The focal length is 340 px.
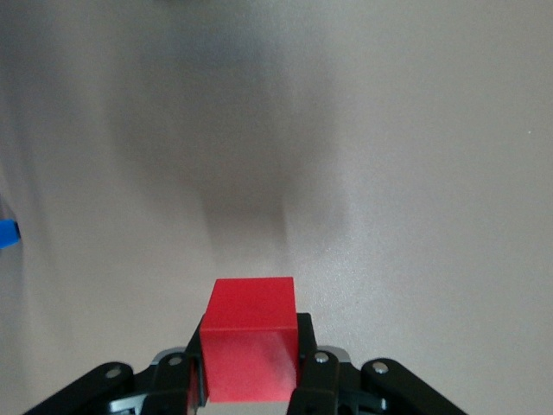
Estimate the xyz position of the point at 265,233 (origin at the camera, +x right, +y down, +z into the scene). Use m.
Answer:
(-0.009, 0.016, 0.222)

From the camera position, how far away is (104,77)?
21.1 cm

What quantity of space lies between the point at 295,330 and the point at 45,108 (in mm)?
215

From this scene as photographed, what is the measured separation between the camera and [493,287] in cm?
22.2

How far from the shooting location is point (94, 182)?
22.2 cm

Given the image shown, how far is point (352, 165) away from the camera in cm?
21.3

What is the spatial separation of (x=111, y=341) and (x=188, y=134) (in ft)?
0.525

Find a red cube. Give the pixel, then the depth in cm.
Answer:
(251,336), 11.7 cm

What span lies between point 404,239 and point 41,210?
246 mm

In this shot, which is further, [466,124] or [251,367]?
[466,124]

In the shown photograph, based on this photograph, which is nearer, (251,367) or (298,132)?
(251,367)

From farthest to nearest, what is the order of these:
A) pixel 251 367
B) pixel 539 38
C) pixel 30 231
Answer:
pixel 30 231, pixel 539 38, pixel 251 367

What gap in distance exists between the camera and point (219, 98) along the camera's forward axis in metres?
0.210

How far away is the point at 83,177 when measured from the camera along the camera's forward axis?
222 millimetres

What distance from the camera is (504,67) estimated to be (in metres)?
0.200

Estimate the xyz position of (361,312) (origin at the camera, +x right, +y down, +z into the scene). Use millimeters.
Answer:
(57, 71, 228)

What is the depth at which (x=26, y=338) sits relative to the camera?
0.797ft

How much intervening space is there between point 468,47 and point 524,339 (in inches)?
7.72
